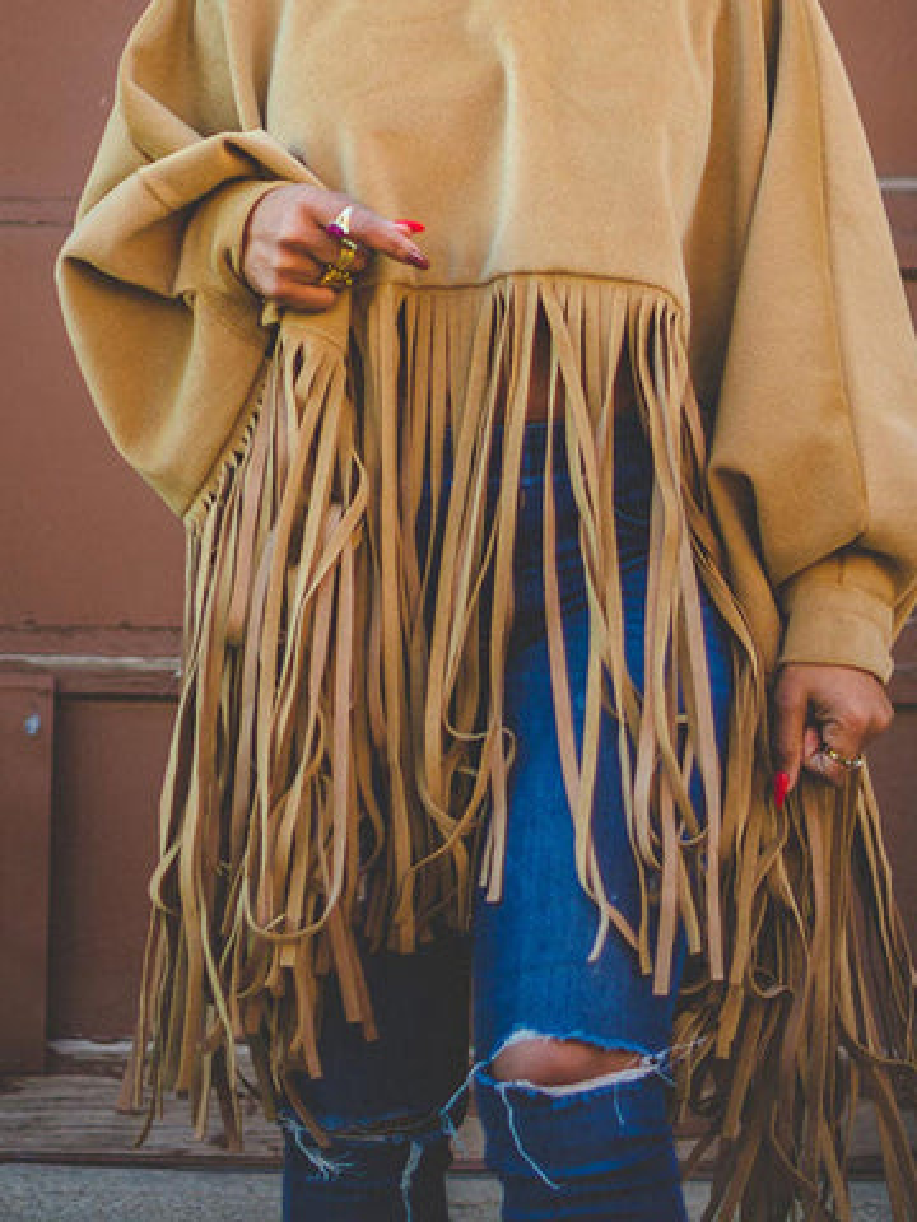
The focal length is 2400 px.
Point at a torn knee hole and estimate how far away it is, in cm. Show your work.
Location: (564, 1062)
Opposite edges: (492, 1062), (653, 1065)
Size in the image = sqrt((653 - 492)**2 + (1065 - 1062)**2) = 161 px
Physical size ~ 12.1 cm
Distance from the camera = focal length * physical size / size in the image = 2400 * 12.1 / 161 = 180.4 cm
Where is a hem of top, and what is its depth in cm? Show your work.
Location: (518, 276)
Opposite edges: (355, 281), (689, 304)
Size in the image = sqrt((689 - 355)**2 + (304 - 281)**2) = 335 px
Physical size ~ 28.0 cm
Distance from the camera = focal length * physical size / size in the image = 2400 * 28.0 / 335 = 200.6 cm
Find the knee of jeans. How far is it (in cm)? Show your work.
Location: (571, 1106)
Opposite edges: (480, 1108), (666, 1103)
Size in the image = sqrt((666 - 480)**2 + (1108 - 1103)**2) = 186 px
Physical size ~ 14.0 cm
Distance from the camera = focal length * physical size / size in the image = 2400 * 14.0 / 186 = 180.6 cm
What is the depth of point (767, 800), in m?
2.01
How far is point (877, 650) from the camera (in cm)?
200.2
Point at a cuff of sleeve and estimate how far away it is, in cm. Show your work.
Location: (220, 240)
Opposite edges: (197, 291), (245, 182)
Size in the image = sqrt((245 - 197)**2 + (291 - 182)**2) = 119 px
Physical size ~ 10.0 cm
Distance from the camera = focal length * physical size / size in the image = 2400 * 10.0 / 119 = 201.7 cm
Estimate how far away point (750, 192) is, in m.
2.09
